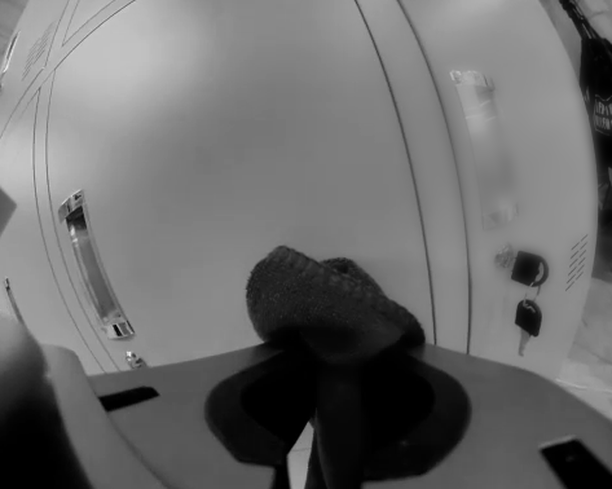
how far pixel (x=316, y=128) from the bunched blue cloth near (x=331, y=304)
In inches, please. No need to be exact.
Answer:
roughly 3 inches
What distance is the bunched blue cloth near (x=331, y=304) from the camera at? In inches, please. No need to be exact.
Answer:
roughly 3 inches
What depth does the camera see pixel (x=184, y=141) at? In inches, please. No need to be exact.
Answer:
roughly 4 inches
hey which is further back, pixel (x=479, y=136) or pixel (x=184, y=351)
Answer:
pixel (x=184, y=351)
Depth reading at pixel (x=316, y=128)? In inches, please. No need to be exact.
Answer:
roughly 3 inches
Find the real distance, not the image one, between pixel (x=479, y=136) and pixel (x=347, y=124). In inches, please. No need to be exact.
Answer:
roughly 3 inches
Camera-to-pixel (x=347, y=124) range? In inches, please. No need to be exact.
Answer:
roughly 3 inches
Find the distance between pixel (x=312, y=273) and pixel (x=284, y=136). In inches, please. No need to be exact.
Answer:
roughly 3 inches
